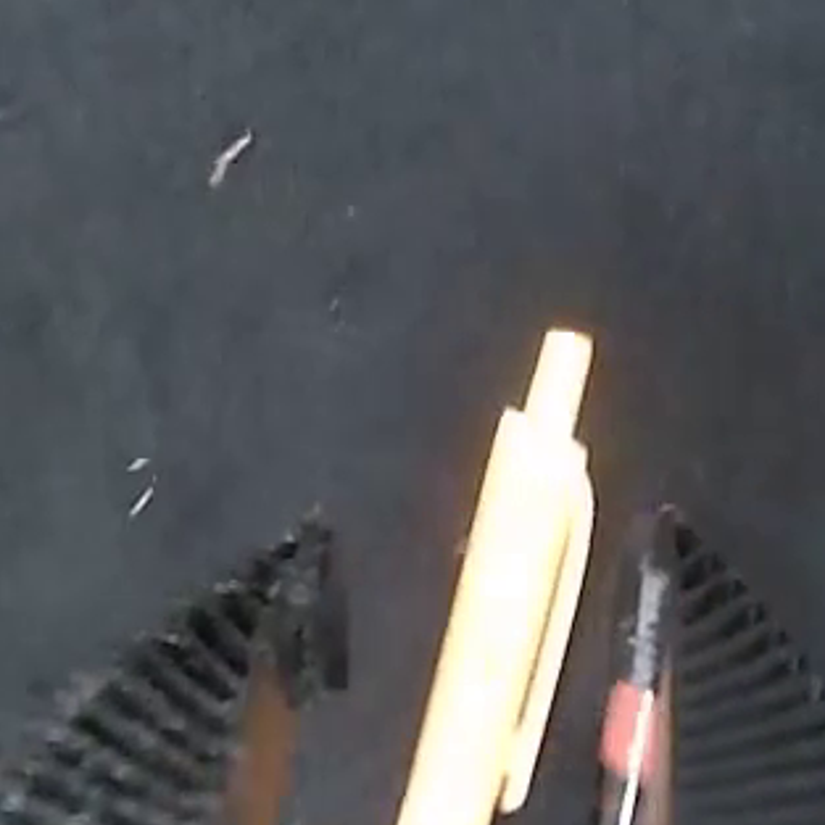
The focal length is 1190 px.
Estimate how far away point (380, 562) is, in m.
0.148
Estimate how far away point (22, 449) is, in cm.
14.6
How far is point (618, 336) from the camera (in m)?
0.142
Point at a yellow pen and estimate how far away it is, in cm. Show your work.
Pixel: (488, 683)
Edges: (432, 682), (550, 713)
Apparent size = √((550 - 432)² + (713 - 682)²) = 122 px
Actual size ≈ 1.6 cm
Distance = focal length × actual size / apparent size = 1190 × 1.6 / 122 = 15.6 cm
